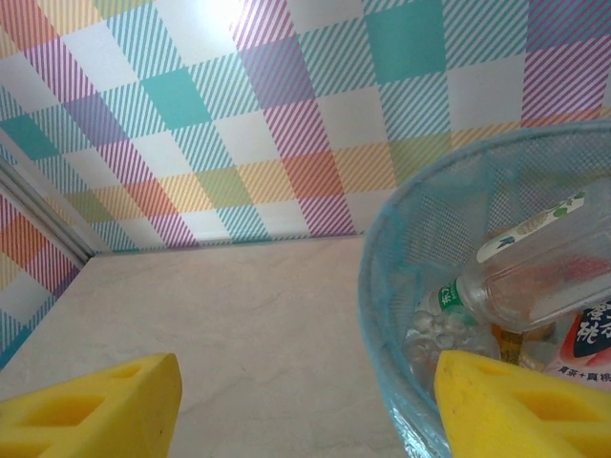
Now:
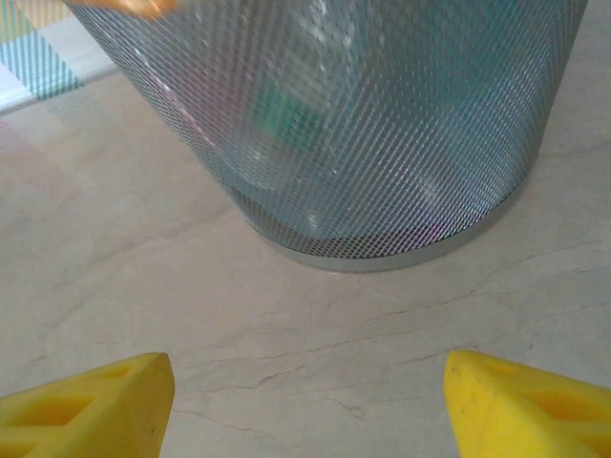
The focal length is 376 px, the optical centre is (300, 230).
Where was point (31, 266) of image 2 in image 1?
[259, 430]
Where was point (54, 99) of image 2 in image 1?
[250, 249]
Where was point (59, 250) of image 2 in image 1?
[281, 423]
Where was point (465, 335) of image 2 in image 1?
out of view
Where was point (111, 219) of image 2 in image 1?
[321, 410]
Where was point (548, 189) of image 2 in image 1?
out of view
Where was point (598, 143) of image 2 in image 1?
out of view
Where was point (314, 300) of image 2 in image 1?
out of view
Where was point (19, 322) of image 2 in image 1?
out of view
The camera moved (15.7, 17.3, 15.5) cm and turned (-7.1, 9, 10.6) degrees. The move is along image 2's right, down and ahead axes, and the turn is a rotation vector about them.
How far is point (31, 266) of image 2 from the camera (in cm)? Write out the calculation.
Match in image 1: (259, 430)
Lens distortion: small
Without the rotation = (259, 430) rotated by (7.1, -9, -10.6) degrees = (235, 387)
Disparity in x = 235 - 31 = 204 px
Pixels from centre = 235 - 300 = -65 px
Depth = (focal length * move right - pixels from centre * move ahead) / disparity = (376 * 15.7 - (-65) * 15.5) / 204 = (5903.2 - (-1007.5)) / 204 = 6910.7 / 204 = 33.9 cm
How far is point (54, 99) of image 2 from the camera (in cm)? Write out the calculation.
Match in image 1: (250, 249)
Lens distortion: small
Without the rotation = (250, 249) rotated by (7.1, -9, -10.6) degrees = (189, 217)
Disparity in x = 189 - 54 = 135 px
Pixels from centre = 189 - 300 = -111 px
Depth = (focal length * move right - pixels from centre * move ahead) / disparity = (376 * 15.7 - (-111) * 15.5) / 135 = (5903.2 - (-1720.5)) / 135 = 7623.7 / 135 = 56.5 cm
